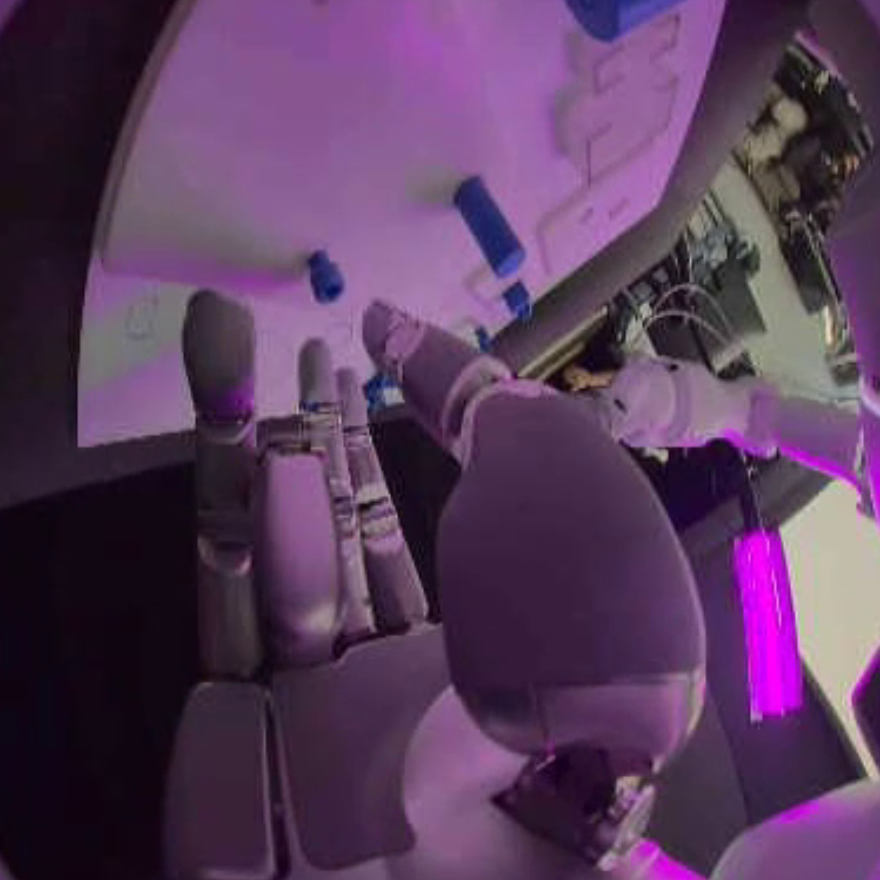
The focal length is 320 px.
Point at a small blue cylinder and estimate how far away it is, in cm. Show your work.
Position in the image: (478, 210)
Opposite edges: (463, 181), (514, 271)
Apparent size = √((514 - 463)² + (271 - 181)²) = 103 px
Physical size ≈ 4.3 cm
Depth = focal length × physical size / apparent size = 320 × 4.3 / 103 = 13.4 cm
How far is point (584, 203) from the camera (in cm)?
19.7
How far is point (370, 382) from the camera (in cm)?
27.9
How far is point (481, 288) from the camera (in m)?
0.248
